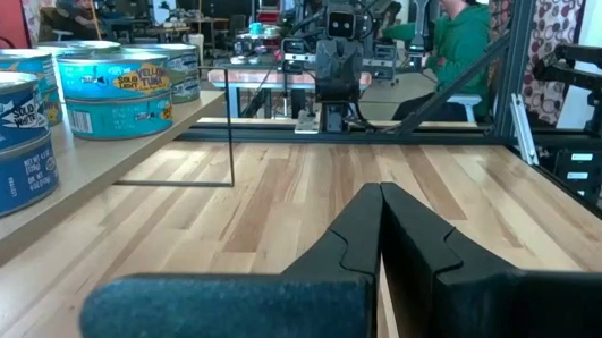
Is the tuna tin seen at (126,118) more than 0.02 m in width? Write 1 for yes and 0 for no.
1
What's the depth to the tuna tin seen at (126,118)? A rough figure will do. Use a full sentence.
The depth of the tuna tin seen at (126,118) is 0.31 m.
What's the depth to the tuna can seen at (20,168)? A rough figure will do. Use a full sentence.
The z-distance from the camera to the tuna can seen at (20,168) is 0.19 m.
